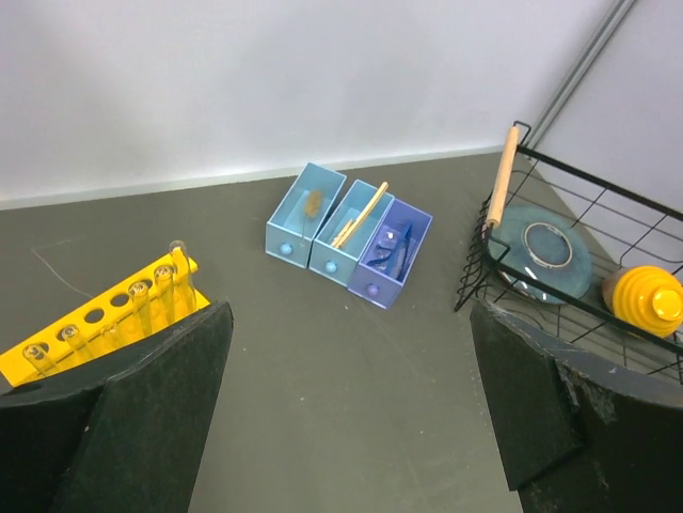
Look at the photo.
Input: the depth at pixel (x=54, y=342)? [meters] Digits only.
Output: 0.462
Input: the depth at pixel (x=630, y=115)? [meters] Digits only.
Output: 0.843
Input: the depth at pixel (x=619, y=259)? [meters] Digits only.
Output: 0.870
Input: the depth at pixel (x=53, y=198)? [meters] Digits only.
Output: 0.686
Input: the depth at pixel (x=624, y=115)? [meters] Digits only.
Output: 0.852
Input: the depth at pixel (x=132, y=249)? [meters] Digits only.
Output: 0.650
